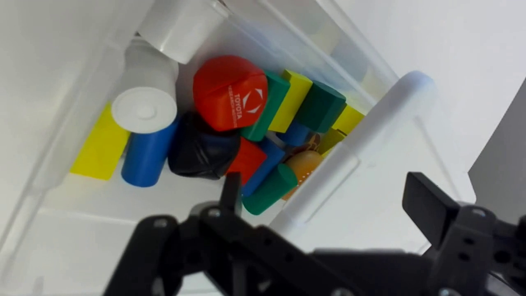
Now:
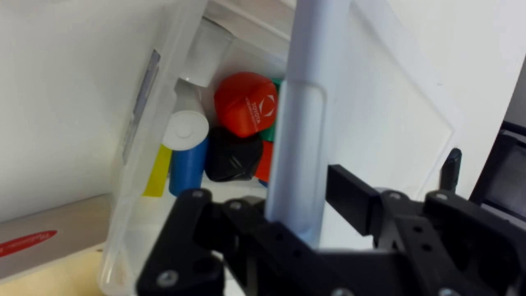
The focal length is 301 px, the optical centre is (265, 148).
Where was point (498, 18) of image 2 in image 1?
[460, 112]
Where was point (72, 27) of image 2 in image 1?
out of view
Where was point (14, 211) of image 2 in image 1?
out of view
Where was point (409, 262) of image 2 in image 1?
on the gripper
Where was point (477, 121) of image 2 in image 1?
hidden
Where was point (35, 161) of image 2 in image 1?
out of view
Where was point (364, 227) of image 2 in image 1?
on the gripper
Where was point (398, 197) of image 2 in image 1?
on the gripper
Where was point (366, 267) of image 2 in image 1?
on the gripper
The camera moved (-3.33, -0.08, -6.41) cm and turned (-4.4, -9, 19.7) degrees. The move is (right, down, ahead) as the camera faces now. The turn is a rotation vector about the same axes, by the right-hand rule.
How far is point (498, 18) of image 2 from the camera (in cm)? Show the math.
In image 1: (460, 112)
Lens distortion: small
Corrected for the turn = (460, 112) rotated by (4.4, 9, -19.7) degrees = (507, 0)
Parallax in y = 0 - 18 = -18 px
Pixels from centre = 0 - 148 = -148 px
Depth = (focal length * move down - pixels from centre * move ahead) / parallax = (301 * (-0.08) - (-148) * (-6.41)) / (-18) = (-24.08 - 948.68) / (-18) = -972.76 / (-18) = 54.0 cm
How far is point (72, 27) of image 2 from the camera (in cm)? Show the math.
In image 1: out of view, so can't triangulate
Depth ~ 20.9 cm
